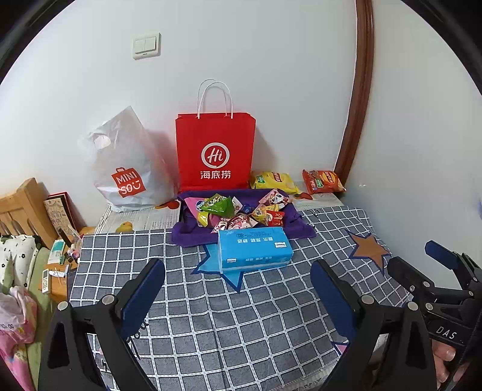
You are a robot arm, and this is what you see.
Width across the blue tissue pack near (250, 249), please. [centimeters] Approximately 9.3 centimetres.
In the real world, how long is the blue tissue pack near (250, 249) (centimeters)? It's about 15.6 centimetres long.
What's the distance between the white plastic bag near (128, 170) and the blue tissue pack near (250, 249) (centimeters)? Somewhere around 39.3 centimetres.
Distance of the grey checked cloth near (270, 336) relative to the purple cloth tray near (188, 234) (centimeters)? My estimate is 28.7 centimetres.
